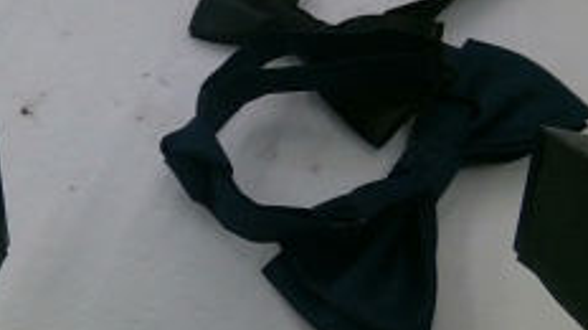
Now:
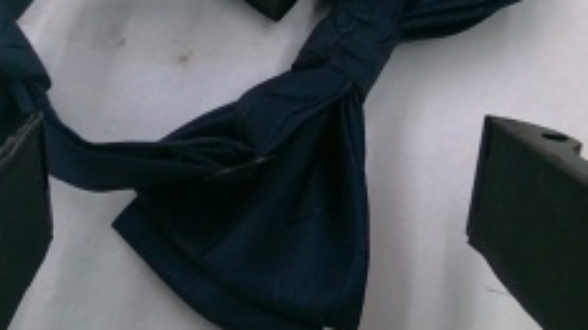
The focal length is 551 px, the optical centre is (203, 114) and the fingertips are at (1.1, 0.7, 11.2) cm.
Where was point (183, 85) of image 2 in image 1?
[315, 184]
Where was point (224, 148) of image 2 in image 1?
[339, 214]
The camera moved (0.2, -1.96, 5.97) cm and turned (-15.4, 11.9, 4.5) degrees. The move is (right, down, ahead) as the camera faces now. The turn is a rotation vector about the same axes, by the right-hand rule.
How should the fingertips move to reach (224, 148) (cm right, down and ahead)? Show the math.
Same point in image 1: (339, 214)
Lens distortion: small
With the camera's turn undone = (339, 214) rotated by (15.4, -11.9, -4.5) degrees = (222, 57)
Parallax in y = 57 - 148 = -91 px
Pixels from centre = 57 - 114 = -57 px
Depth = (focal length * move down - pixels from centre * move ahead) / parallax = (551 * (-1.96) - (-57) * 5.97) / (-91) = (-1079.96 - (-340.29)) / (-91) = -739.67 / (-91) = 8.1 cm
Right of the camera = (x - centre x) * depth / focal length = (224 - 203) * 8.1 / 551 = 0.3 cm
Down from the camera = (y - centre y) * depth / focal length = (148 - 114) * 8.1 / 551 = 0.5 cm
Offset = (right, down, depth) - fingertips = (0.3, 0.5, 8.1) - (1.1, 0.7, 11.2) = (-0.8, -0.2, -3.1) cm
Between the fingers? maybe
